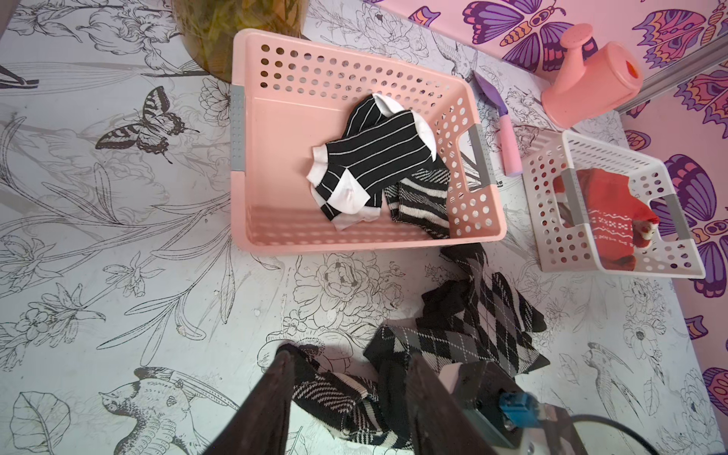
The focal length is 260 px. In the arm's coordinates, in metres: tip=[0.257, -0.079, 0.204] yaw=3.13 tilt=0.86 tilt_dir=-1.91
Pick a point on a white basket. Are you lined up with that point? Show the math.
White basket: pixel (567, 248)
Going straight down, the gripper lands at: (287, 334)
Gap right in the picture ≈ 0.396 m
Gap up in the picture ≈ 0.106 m
Picture right, in the arm's axes = (cos(yaw), sin(yaw)) = (cos(3.13), sin(3.13)) = (-1.000, 0.012)
Picture up, in the arm's axes = (-sin(yaw), cos(yaw)) = (-0.012, -1.000)
Move = gap right × picture right + gap up × picture up = 0.396 × (-1.000, 0.012) + 0.106 × (-0.012, -1.000) = (-0.397, -0.101) m
Target = tip + move = (0.257, -0.079) + (-0.397, -0.101) = (-0.140, -0.180) m
Distance to move = √((-0.397)² + (-0.101)²) = 0.410 m
Lined up (within 0.02 m)? 0.410 ≥ 0.02, so no
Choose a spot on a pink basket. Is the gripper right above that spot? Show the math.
Pink basket: pixel (299, 86)
Going straight down, the gripper lands at: (287, 334)
Gap right in the picture ≈ -0.011 m (as if seen from straight overhead; perspective puts the point's pixel right of the landing spot)
Gap up in the picture ≈ 0.269 m
Picture right, in the arm's axes = (cos(yaw), sin(yaw)) = (cos(3.13), sin(3.13)) = (-1.000, 0.012)
Picture up, in the arm's axes = (-sin(yaw), cos(yaw)) = (-0.012, -1.000)
Move = gap right × picture right + gap up × picture up = -0.011 × (-1.000, 0.012) + 0.269 × (-0.012, -1.000) = (0.008, -0.269) m
Target = tip + move = (0.257, -0.079) + (0.008, -0.269) = (0.265, -0.348) m
Distance to move = √(0.008² + (-0.269)²) = 0.269 m
Lined up (within 0.02 m)? 0.269 ≥ 0.02, so no
